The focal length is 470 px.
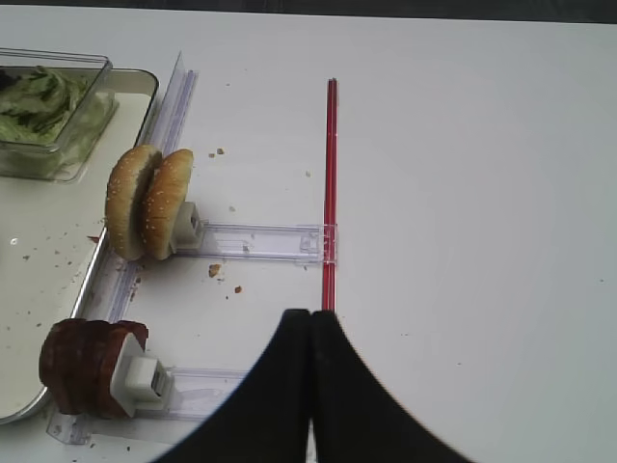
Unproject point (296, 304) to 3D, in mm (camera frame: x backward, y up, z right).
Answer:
(-371, -69, -12)

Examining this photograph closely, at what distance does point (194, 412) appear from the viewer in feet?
1.049

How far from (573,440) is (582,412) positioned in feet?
0.072

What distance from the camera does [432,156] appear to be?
473 mm

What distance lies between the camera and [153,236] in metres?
0.338

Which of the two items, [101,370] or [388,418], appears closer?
[388,418]

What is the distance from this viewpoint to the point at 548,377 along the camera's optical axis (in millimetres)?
342

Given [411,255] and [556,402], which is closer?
[556,402]

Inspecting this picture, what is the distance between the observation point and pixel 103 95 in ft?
1.595

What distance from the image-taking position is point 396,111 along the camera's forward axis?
51.4cm

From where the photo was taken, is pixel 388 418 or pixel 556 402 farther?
pixel 556 402

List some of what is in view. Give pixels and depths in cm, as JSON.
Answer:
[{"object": "red strip", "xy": [330, 174], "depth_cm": 45.3}]

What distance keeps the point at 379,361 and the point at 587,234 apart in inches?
8.97

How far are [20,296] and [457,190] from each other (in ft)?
1.252

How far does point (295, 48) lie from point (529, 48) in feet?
0.960

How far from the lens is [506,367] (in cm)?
34.4

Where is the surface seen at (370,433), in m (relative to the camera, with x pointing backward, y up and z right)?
(-0.066, -0.030, 0.008)

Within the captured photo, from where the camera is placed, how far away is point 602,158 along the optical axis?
48.0 centimetres
